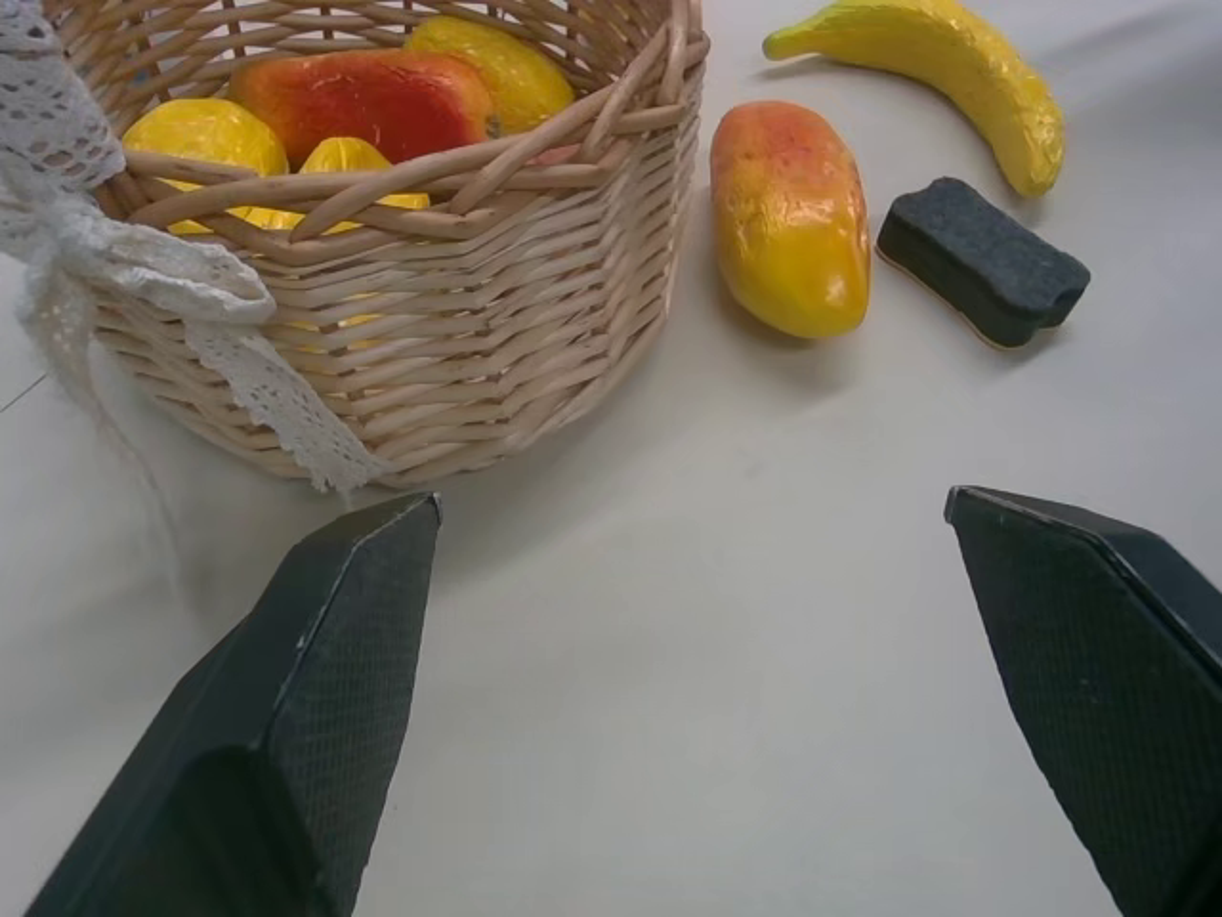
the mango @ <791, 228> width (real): 51 millimetres
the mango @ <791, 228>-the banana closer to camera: The mango
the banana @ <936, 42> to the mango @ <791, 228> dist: 171 millimetres
